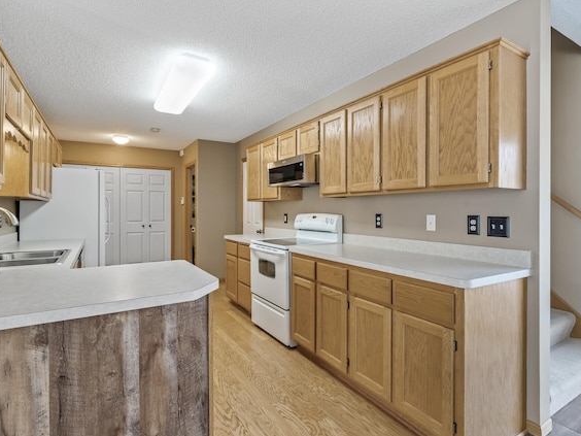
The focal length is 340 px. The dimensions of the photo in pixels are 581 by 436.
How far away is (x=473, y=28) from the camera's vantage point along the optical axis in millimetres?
2147

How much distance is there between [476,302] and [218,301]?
3.52 meters

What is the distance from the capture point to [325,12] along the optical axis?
2.03 meters

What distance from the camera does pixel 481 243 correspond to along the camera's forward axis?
2.09m

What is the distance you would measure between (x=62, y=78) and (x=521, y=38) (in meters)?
3.50

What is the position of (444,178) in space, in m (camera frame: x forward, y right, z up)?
(2.02, 0.93, 0.24)

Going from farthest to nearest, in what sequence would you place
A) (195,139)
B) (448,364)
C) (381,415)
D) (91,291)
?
(195,139)
(381,415)
(448,364)
(91,291)

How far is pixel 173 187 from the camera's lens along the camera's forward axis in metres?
6.36

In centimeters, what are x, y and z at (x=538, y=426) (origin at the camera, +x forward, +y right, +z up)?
(179, 132, -111)

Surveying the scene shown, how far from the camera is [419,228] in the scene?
2490 millimetres

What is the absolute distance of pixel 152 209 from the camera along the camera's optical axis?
6191mm

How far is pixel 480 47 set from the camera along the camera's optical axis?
181 centimetres

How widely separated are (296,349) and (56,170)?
329 cm

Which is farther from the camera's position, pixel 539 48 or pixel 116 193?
pixel 116 193

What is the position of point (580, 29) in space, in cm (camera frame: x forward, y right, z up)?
(216, 187, 122)

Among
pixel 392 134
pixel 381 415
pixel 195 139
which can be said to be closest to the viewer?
pixel 381 415

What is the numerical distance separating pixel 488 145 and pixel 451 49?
0.90m

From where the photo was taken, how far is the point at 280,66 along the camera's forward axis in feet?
9.10

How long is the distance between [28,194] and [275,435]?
2.64 meters

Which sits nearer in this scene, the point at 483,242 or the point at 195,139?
the point at 483,242

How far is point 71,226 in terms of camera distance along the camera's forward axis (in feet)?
12.4

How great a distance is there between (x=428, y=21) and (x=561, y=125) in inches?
60.0

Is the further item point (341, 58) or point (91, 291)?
point (341, 58)
